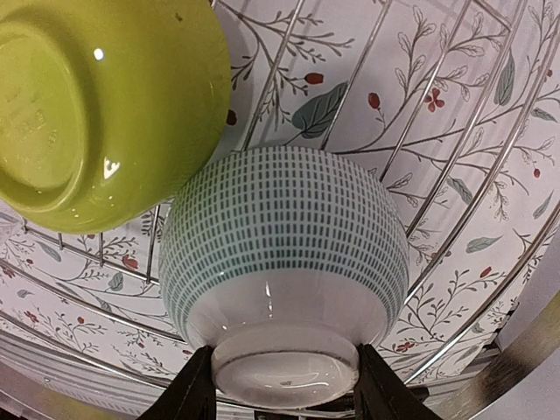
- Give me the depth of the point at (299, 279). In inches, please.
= 3.2
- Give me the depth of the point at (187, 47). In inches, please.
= 2.9
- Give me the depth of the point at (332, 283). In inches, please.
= 3.3
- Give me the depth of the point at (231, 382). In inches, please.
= 3.3
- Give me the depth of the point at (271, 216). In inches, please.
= 3.5
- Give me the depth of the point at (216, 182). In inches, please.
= 4.0
